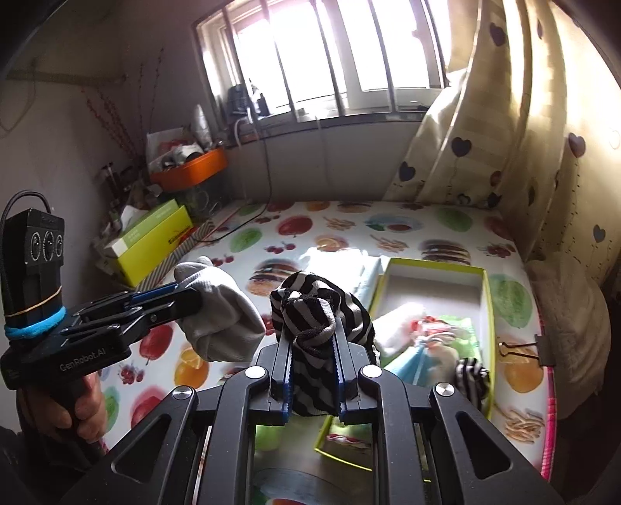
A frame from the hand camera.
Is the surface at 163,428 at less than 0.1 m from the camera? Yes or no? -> Yes
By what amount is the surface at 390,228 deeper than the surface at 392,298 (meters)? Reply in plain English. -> In this image, the surface at 390,228 is behind the surface at 392,298 by roughly 0.15 m.
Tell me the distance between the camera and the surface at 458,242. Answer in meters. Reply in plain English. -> The distance between the lens and the surface at 458,242 is 0.39 m.
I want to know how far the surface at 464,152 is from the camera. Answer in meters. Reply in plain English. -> From the viewpoint of this photo, the surface at 464,152 is 0.37 m away.
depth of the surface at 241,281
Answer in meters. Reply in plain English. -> The photo places the surface at 241,281 at a depth of 0.44 m.
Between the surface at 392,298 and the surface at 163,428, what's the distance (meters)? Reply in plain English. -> The straight-line distance between the surface at 392,298 and the surface at 163,428 is 0.32 m.
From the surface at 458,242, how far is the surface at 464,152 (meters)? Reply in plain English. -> As the crow flies, the surface at 458,242 to the surface at 464,152 is 0.19 m.
